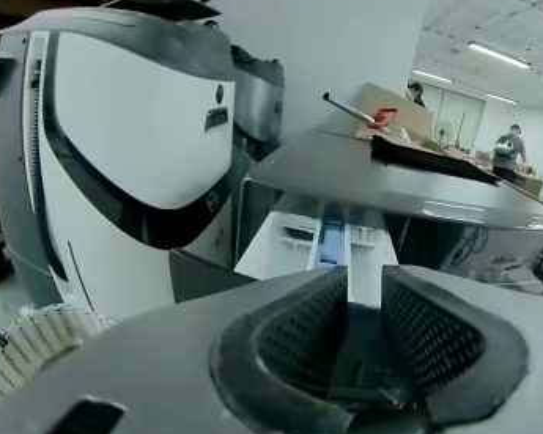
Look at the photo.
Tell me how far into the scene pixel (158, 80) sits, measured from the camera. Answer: 415 millimeters
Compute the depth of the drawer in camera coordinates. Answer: 272 millimeters
